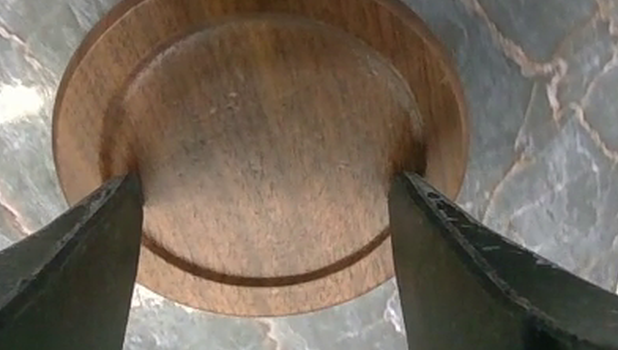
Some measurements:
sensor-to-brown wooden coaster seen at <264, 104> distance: 135 millimetres
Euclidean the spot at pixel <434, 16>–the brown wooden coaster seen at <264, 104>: 39 millimetres
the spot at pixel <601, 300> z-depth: 85 millimetres
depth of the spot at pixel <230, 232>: 154 millimetres
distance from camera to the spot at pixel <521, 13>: 140 millimetres
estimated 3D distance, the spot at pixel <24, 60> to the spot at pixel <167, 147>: 35 millimetres
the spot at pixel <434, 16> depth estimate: 139 millimetres
